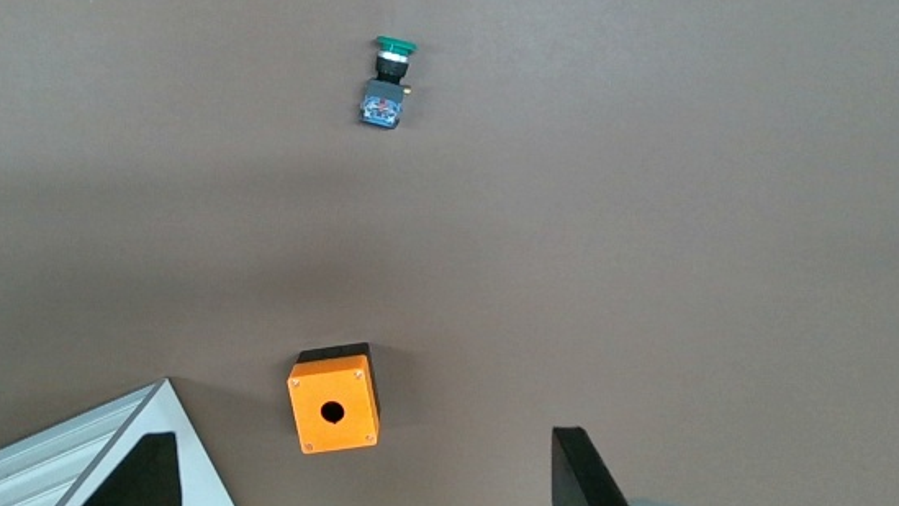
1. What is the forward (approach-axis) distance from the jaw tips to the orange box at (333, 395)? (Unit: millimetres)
406
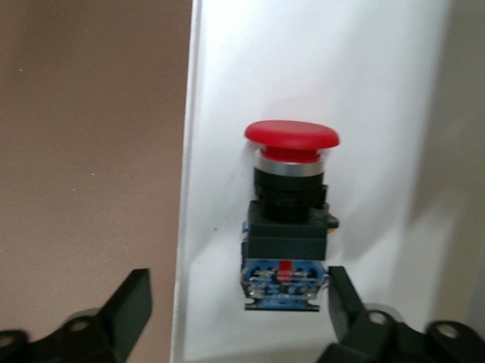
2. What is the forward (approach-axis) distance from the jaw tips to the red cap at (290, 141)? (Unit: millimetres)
34
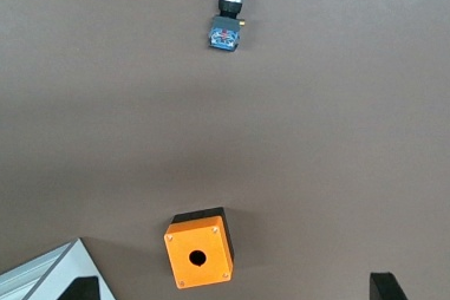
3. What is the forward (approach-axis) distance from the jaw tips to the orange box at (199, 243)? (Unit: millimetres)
405
